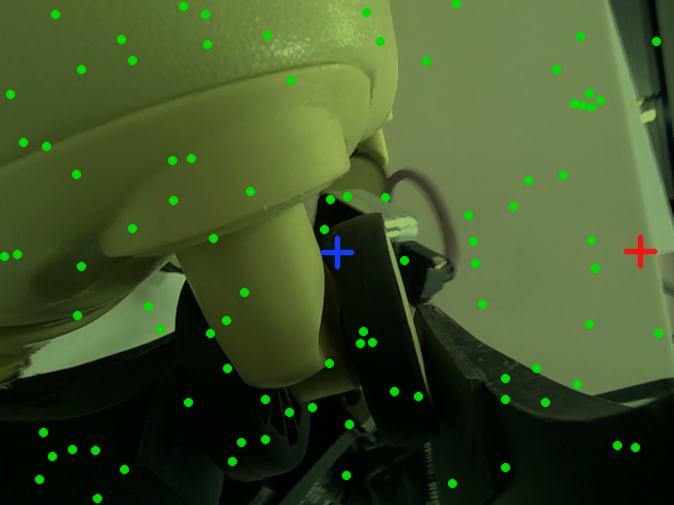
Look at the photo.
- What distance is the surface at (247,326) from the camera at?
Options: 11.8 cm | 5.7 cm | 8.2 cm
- 8.2 cm
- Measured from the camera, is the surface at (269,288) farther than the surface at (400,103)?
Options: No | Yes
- No
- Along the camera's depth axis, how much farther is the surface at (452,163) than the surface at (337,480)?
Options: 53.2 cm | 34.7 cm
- 53.2 cm
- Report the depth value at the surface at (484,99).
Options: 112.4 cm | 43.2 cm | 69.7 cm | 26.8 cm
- 69.7 cm
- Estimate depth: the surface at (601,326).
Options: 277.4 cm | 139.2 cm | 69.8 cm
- 69.8 cm
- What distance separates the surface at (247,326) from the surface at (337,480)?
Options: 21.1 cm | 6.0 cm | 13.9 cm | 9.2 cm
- 13.9 cm
